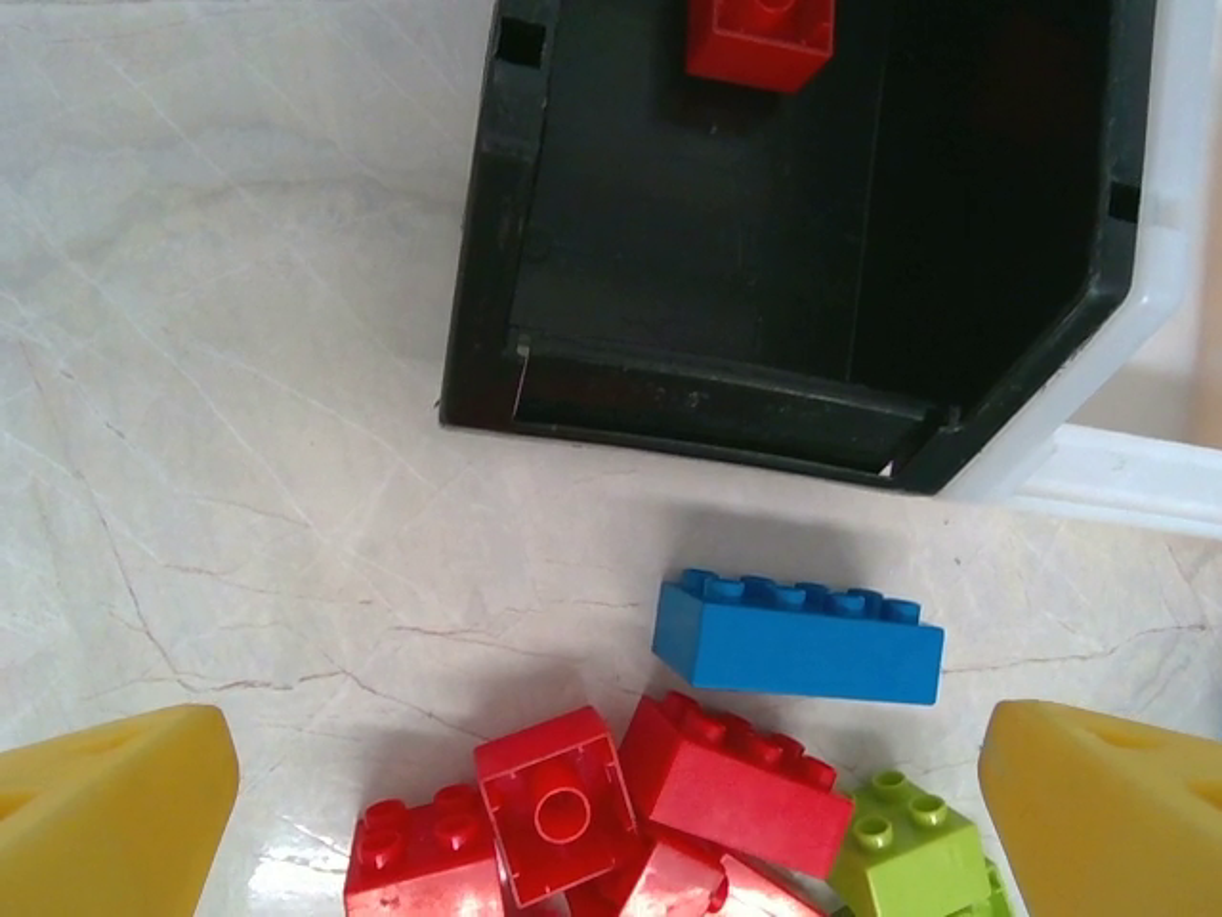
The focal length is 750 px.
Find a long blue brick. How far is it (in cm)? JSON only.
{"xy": [799, 637], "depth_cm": 17.2}
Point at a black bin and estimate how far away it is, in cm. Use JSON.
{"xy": [487, 287], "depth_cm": 13.8}
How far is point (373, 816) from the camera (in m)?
0.171
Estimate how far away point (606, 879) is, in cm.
17.5
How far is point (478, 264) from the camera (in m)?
0.135
